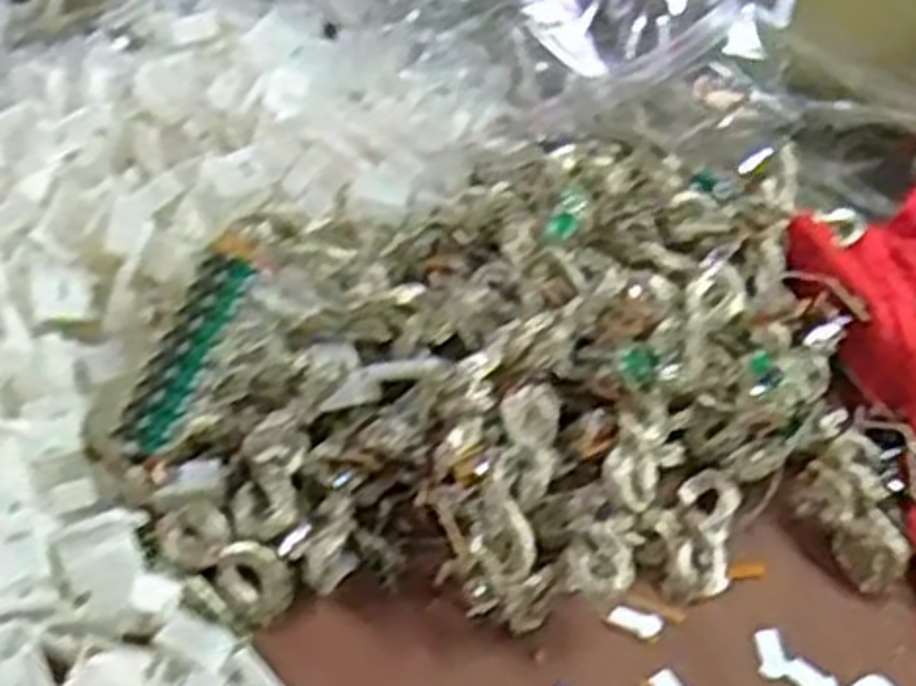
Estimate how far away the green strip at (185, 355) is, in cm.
46.2
